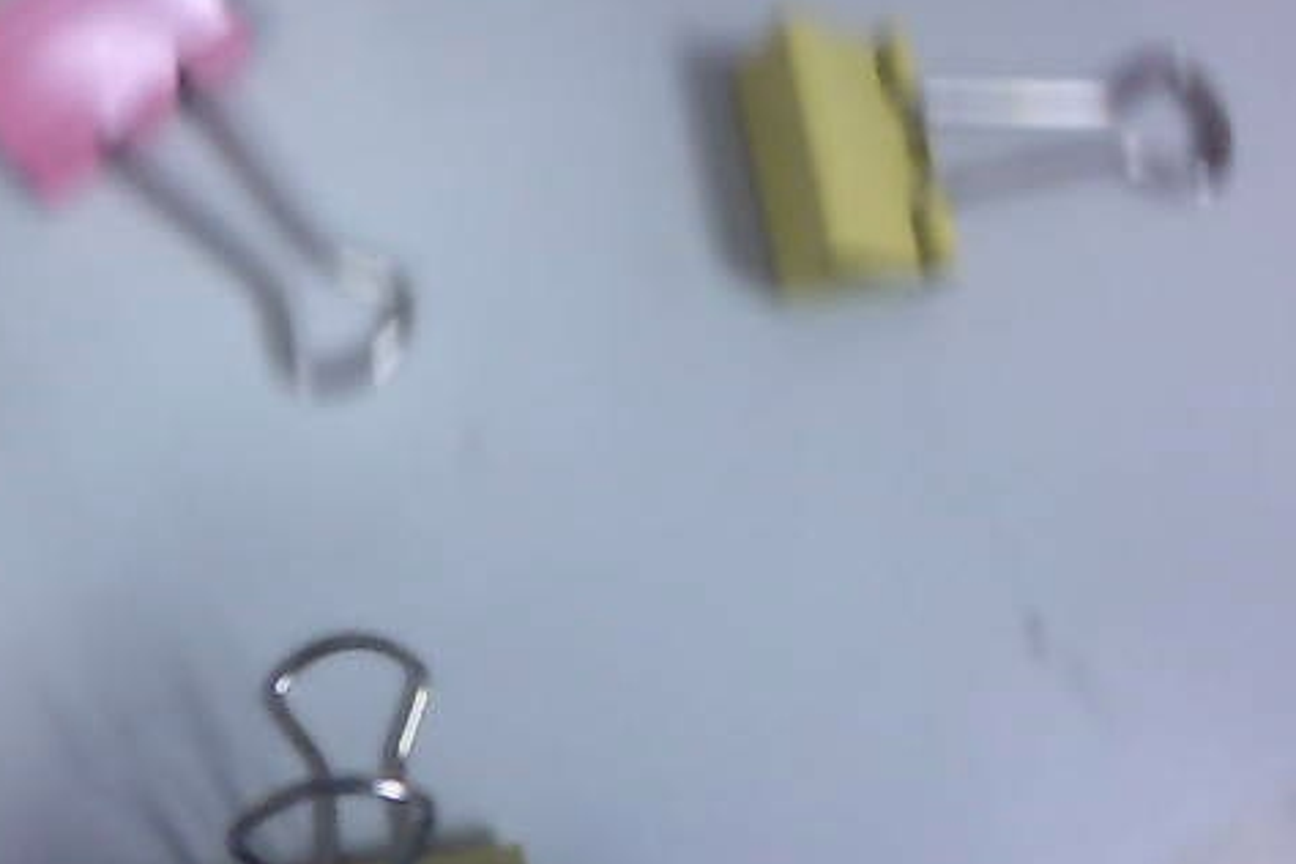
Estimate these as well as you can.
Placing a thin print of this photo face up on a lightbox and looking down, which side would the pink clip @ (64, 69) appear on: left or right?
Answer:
left
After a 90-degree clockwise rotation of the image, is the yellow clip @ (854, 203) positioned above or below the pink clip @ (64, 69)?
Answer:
below
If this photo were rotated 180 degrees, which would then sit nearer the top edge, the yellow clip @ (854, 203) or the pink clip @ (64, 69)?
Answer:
the yellow clip
